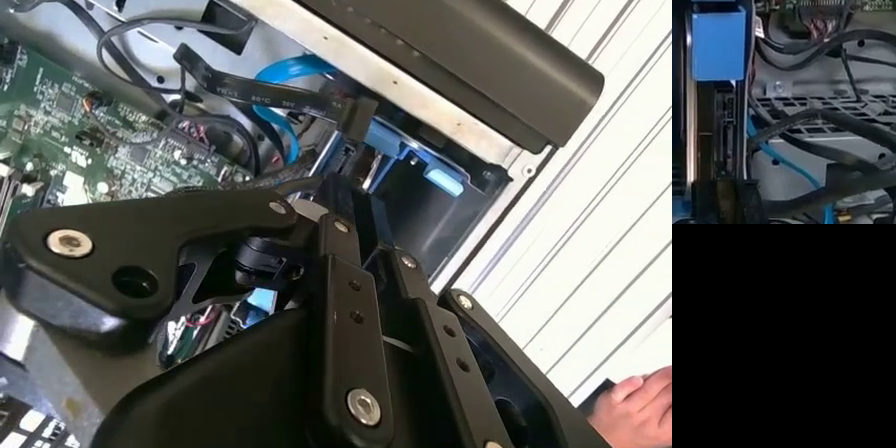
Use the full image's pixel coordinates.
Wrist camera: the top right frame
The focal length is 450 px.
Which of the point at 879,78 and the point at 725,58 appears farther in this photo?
the point at 879,78

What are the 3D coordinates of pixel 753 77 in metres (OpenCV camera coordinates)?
(-0.022, -0.025, 0.329)

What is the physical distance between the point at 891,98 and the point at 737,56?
19.7cm

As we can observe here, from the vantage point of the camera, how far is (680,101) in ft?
0.641

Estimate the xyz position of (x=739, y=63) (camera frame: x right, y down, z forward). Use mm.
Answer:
(-17, -19, 173)

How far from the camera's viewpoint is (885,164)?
10.80 inches

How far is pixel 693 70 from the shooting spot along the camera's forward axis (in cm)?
16.9

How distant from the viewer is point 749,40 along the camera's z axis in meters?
0.175

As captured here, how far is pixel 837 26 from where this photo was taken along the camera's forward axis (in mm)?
322

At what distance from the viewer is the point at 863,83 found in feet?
1.186

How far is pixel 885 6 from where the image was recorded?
0.335 metres

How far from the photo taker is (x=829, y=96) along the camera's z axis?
0.344m

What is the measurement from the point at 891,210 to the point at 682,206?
120 millimetres

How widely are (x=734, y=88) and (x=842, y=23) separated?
0.513ft

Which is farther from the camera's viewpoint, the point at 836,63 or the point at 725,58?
the point at 836,63

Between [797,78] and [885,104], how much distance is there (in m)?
0.063
